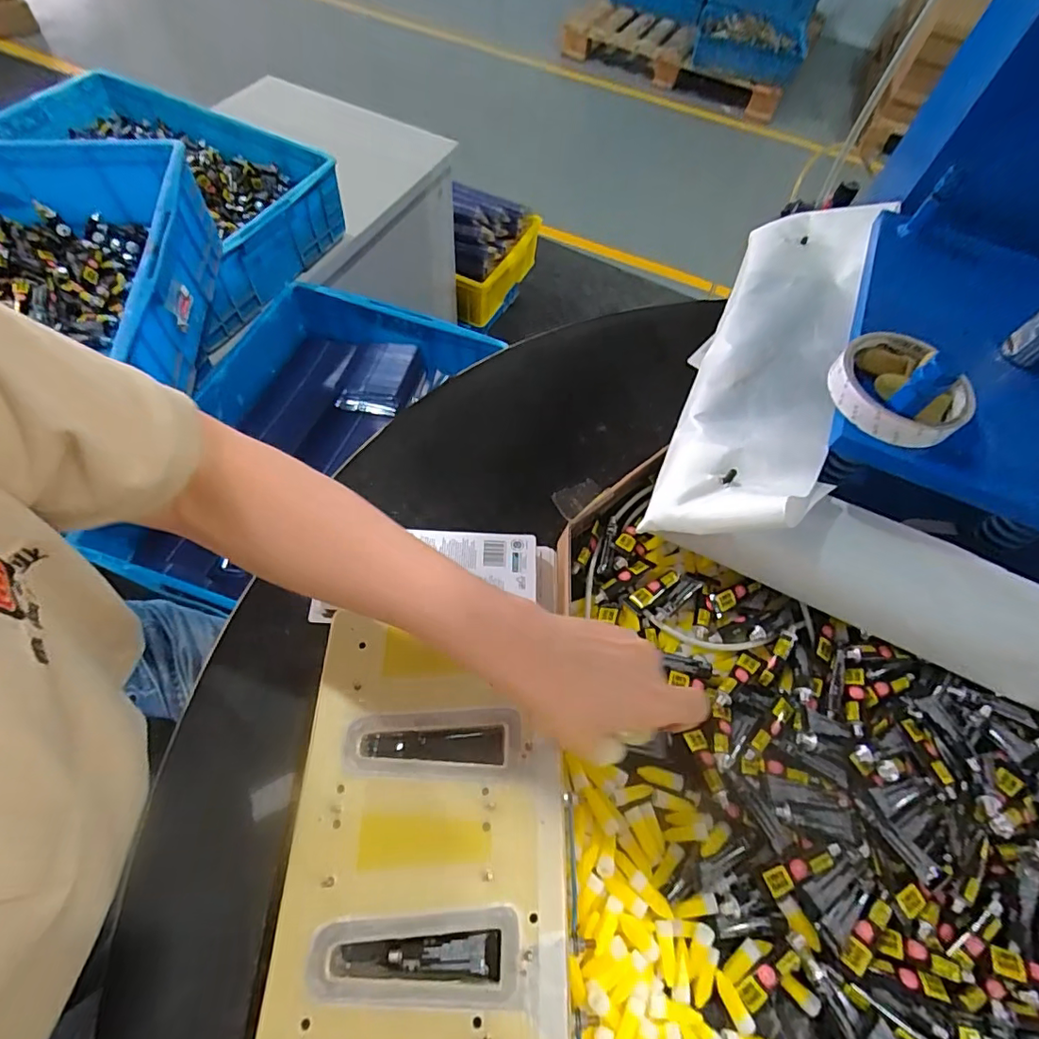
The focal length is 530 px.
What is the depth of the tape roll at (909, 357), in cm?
37.3
